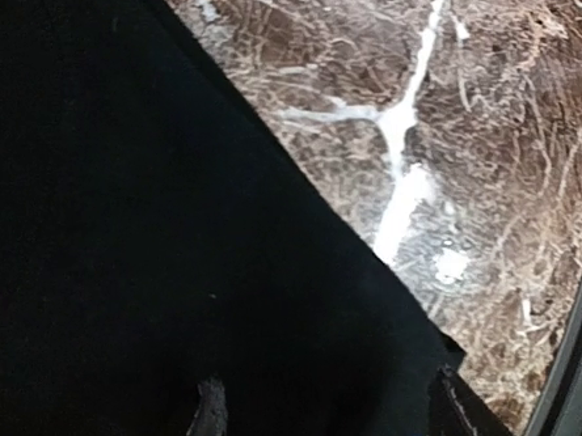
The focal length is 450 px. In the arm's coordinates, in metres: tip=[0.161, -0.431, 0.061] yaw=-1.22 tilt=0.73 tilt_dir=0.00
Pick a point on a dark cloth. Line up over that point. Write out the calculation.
Dark cloth: pixel (125, 250)
Spot straight below the gripper: (311, 378)
Error right in the picture ~ -0.047 m
Error up in the picture ~ 0.033 m
Picture right, in the arm's axes = (cos(yaw), sin(yaw)) = (cos(-1.22), sin(-1.22)) = (0.344, -0.939)
Picture up, in the arm's axes = (-sin(yaw), cos(yaw)) = (0.939, 0.344)
Move = error right * picture right + error up * picture up = -0.047 * (0.344, -0.939) + 0.033 * (0.939, 0.344) = (0.015, 0.055) m
New position = tip + move = (0.161, -0.431) + (0.015, 0.055) = (0.176, -0.376) m
Length of the move = sqrt(0.015**2 + 0.055**2) = 0.057 m
Lined up before moving (within 0.02 m)? 0.057 >= 0.02, so no
